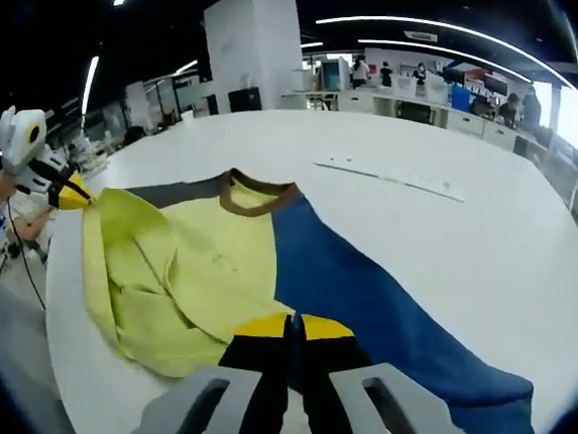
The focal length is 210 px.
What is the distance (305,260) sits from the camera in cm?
20.6

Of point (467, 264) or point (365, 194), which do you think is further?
point (365, 194)

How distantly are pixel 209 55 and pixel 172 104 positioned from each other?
10.484 feet

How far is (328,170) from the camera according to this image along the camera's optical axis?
1.252 feet

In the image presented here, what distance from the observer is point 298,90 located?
2.279 m

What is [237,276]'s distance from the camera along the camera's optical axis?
198 millimetres

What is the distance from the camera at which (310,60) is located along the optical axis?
190.70 inches

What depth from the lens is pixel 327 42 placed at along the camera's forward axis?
4731 millimetres

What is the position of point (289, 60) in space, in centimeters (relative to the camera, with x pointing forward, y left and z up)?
(253.0, 1.8, 231.4)

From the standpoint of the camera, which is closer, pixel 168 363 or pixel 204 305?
pixel 168 363

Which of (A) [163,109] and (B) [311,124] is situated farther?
(A) [163,109]

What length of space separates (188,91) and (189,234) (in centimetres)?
630.6

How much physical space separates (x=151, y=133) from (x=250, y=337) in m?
1.740

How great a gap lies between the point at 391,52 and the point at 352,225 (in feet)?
22.009

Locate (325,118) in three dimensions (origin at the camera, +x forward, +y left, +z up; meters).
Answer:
(0.752, -0.137, 0.379)

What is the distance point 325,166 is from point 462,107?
211.3 centimetres

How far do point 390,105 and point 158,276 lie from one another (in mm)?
3071

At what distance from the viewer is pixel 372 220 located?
0.830ft

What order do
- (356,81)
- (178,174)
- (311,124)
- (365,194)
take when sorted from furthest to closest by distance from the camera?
(356,81) > (311,124) > (178,174) > (365,194)

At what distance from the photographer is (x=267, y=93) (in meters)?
2.487

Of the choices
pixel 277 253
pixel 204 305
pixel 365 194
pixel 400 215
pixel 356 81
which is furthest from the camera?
pixel 356 81

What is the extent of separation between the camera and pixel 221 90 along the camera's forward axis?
277.3 centimetres

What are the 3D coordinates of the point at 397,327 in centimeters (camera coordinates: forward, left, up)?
(13.5, -8.5, -8.6)
